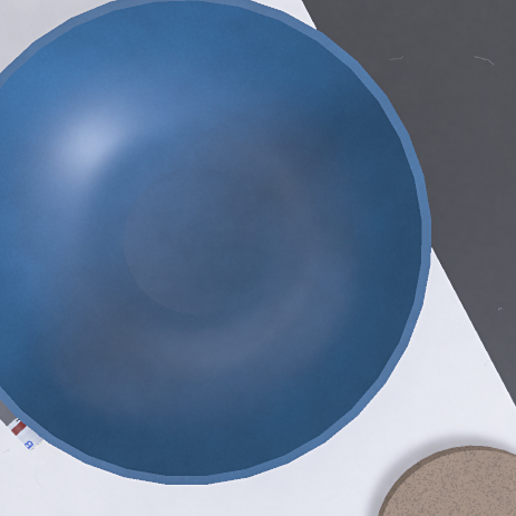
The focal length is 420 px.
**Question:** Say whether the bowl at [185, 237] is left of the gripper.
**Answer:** yep

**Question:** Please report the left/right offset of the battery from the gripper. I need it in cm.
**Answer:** left 10.4 centimeters

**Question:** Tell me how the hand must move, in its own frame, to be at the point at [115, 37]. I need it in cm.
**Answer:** left 4.4 centimeters, up 8.2 centimeters, forward 9.5 centimeters

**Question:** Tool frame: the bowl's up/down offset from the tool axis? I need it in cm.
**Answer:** up 0.6 centimeters

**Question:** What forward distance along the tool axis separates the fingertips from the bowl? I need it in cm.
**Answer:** approximately 11.5 centimeters

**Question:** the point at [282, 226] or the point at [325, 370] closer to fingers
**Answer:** the point at [325, 370]

